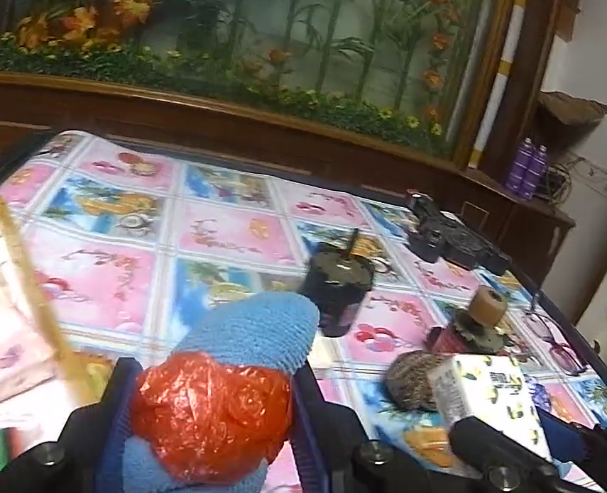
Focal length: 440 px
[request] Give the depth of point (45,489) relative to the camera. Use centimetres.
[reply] 5.7 centimetres.
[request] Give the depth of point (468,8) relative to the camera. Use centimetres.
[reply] 138.8 centimetres.
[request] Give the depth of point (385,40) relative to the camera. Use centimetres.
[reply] 141.6 centimetres.
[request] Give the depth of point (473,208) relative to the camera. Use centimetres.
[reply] 161.2 centimetres.
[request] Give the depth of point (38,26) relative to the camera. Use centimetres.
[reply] 107.9 centimetres.
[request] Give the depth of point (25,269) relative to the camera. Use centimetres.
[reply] 26.2 centimetres.
